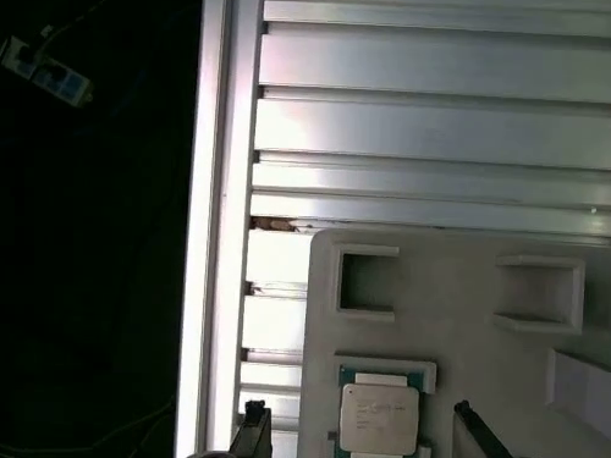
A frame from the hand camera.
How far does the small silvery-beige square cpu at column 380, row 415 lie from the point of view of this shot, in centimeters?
27
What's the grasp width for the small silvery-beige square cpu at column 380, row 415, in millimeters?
43
